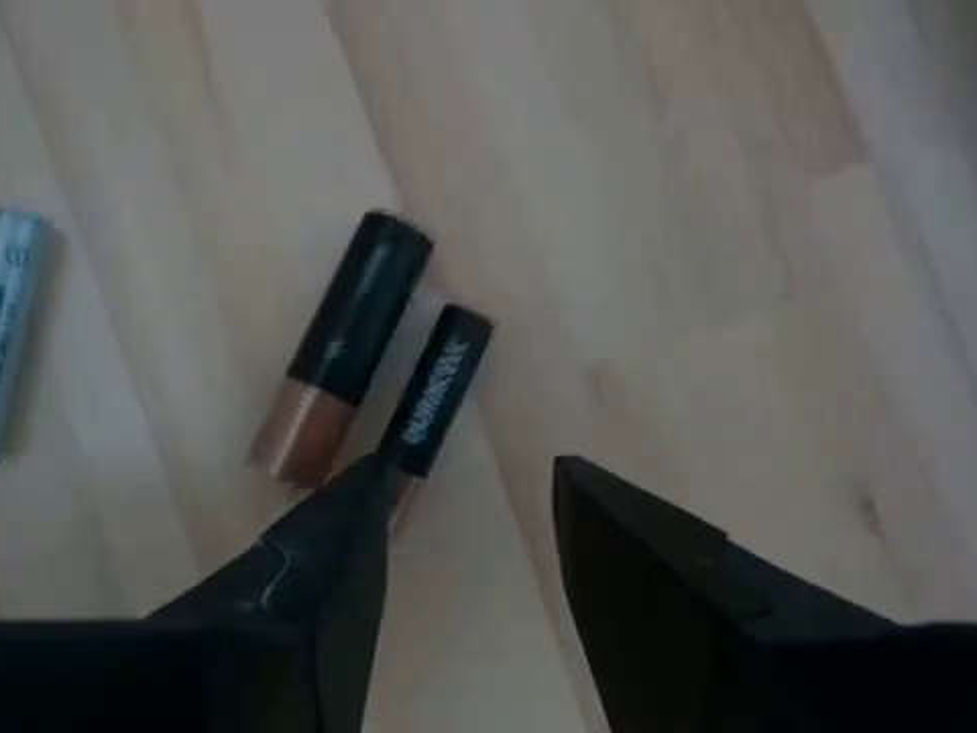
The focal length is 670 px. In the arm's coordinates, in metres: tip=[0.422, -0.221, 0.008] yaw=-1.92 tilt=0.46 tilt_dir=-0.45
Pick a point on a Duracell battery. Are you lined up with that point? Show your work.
Duracell battery: pixel (381, 267)
Going straight down, the gripper lands at: (458, 480)
Error right in the picture ≈ -0.014 m
Error up in the picture ≈ 0.035 m
Picture right, in the arm's axes = (cos(yaw), sin(yaw)) = (cos(-1.92), sin(-1.92)) = (-0.342, -0.940)
Picture up, in the arm's axes = (-sin(yaw), cos(yaw)) = (0.940, -0.342)
Move = error right · picture right + error up · picture up = -0.014 · (-0.342, -0.940) + 0.035 · (0.940, -0.342) = (0.038, 0.001) m
Target = tip + move = (0.422, -0.221) + (0.038, 0.001) = (0.460, -0.220) m
Distance to move = √(0.038² + 0.001²) = 0.038 m
Lined up (within 0.02 m)? 0.038 ≥ 0.02, so no
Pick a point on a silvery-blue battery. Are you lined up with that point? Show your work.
Silvery-blue battery: pixel (19, 235)
Going straight down, the gripper lands at: (458, 480)
Error right in the picture ≈ -0.076 m
Error up in the picture ≈ 0.042 m
Picture right, in the arm's axes = (cos(yaw), sin(yaw)) = (cos(-1.92), sin(-1.92)) = (-0.342, -0.940)
Picture up, in the arm's axes = (-sin(yaw), cos(yaw)) = (0.940, -0.342)
Move = error right · picture right + error up · picture up = -0.076 · (-0.342, -0.940) + 0.042 · (0.940, -0.342) = (0.065, 0.057) m
Target = tip + move = (0.422, -0.221) + (0.065, 0.057) = (0.487, -0.164) m
Distance to move = √(0.065² + 0.057²) = 0.086 m
Lined up (within 0.02 m)? 0.086 ≥ 0.02, so no
